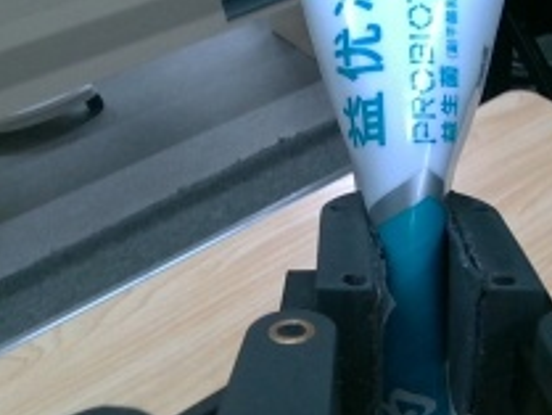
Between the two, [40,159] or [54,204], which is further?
[40,159]

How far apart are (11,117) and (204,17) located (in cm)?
74.8

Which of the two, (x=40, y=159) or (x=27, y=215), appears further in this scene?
(x=40, y=159)

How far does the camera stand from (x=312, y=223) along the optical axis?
482 millimetres

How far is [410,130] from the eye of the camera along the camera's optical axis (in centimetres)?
8.9

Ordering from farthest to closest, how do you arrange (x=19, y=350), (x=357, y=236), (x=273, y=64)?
(x=273, y=64), (x=19, y=350), (x=357, y=236)

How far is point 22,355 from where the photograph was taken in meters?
0.440

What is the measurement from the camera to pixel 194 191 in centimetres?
157.1

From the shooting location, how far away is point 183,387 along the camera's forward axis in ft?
1.286

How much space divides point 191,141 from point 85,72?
0.428 metres

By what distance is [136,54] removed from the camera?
140.9 centimetres

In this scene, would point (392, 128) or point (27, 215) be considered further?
point (27, 215)

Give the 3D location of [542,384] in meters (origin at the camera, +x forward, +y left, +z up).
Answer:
(0.066, -0.032, -0.021)

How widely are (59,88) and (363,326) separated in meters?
1.421

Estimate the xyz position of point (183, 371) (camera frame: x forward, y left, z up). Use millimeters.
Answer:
(401, 62, -112)

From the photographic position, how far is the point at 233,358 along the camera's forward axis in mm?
400

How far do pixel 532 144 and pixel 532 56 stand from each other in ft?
3.041

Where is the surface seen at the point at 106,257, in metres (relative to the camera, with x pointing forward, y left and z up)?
(1.447, 0.403, -0.121)

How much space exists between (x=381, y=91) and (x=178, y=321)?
0.371m

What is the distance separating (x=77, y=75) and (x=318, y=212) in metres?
1.057

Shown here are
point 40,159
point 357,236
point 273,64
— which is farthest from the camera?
point 273,64

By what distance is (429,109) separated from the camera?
88 mm

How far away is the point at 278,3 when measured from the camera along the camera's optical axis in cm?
151.1
